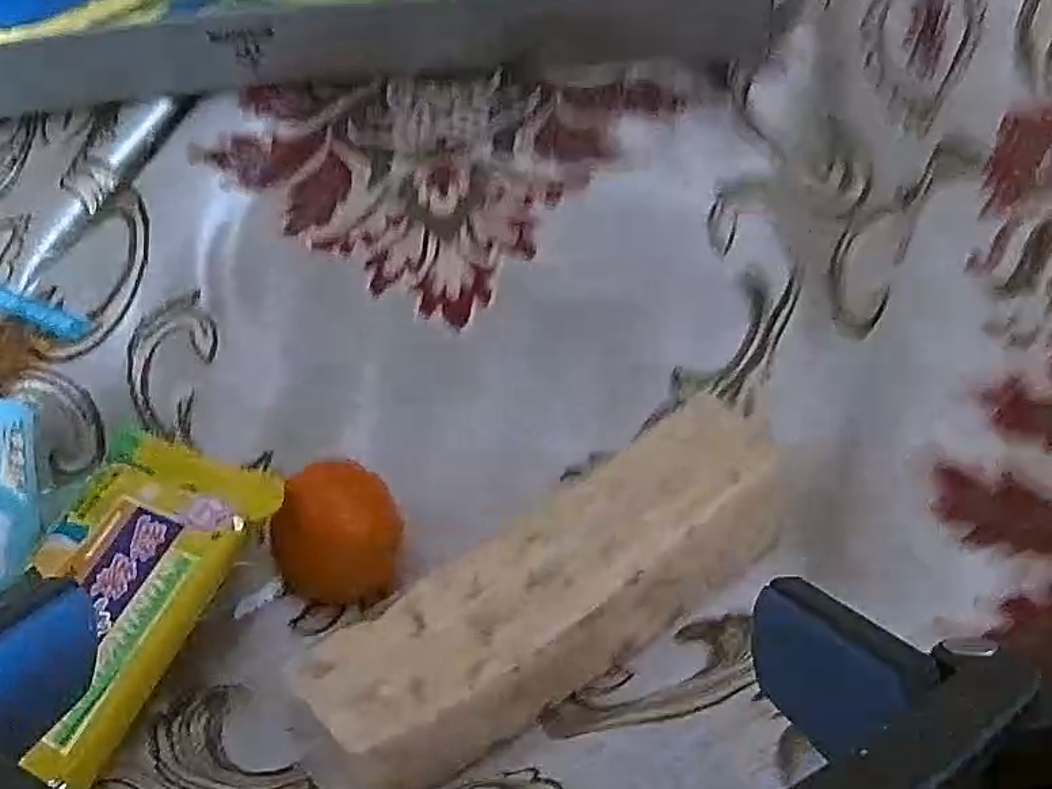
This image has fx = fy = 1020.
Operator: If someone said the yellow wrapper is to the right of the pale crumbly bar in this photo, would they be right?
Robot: no
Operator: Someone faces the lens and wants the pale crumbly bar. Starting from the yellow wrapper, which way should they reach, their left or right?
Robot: left
